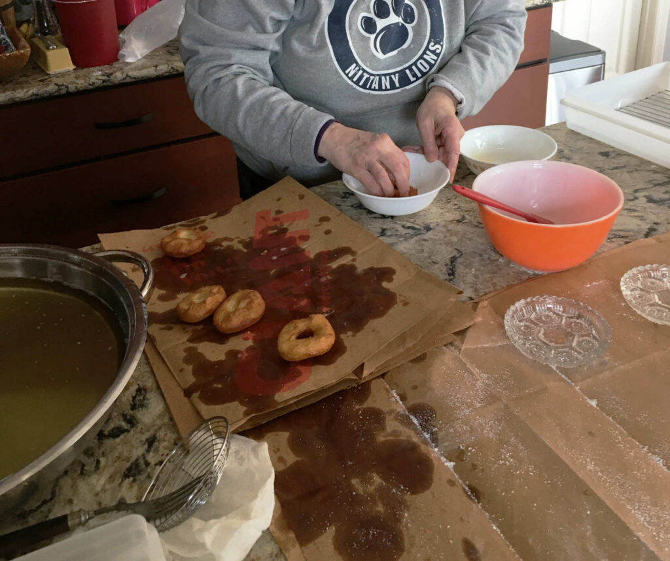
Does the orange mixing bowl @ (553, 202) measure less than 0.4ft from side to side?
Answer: no
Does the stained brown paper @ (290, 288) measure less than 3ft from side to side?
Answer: yes
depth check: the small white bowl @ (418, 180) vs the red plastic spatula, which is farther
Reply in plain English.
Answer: It would be the small white bowl.
